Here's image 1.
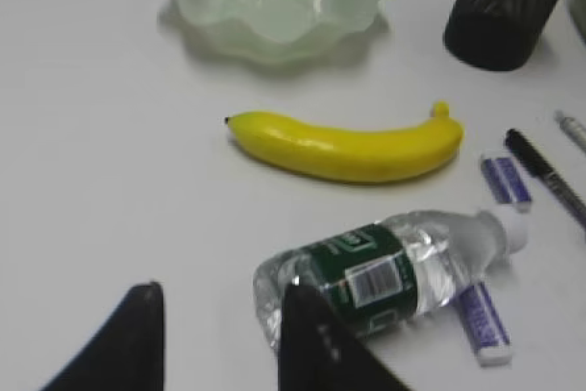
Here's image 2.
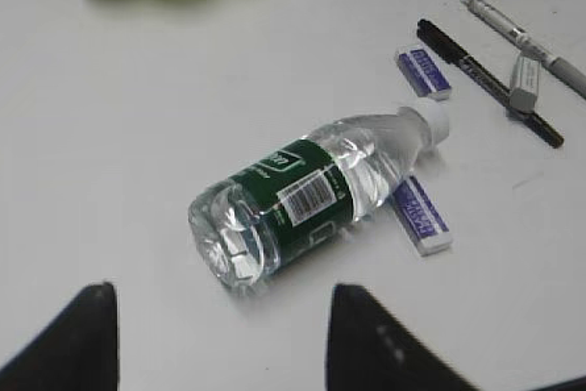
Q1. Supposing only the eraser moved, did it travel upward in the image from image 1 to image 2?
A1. yes

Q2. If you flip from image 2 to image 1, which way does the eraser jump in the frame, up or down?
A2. down

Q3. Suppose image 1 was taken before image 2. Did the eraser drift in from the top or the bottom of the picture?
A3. the bottom

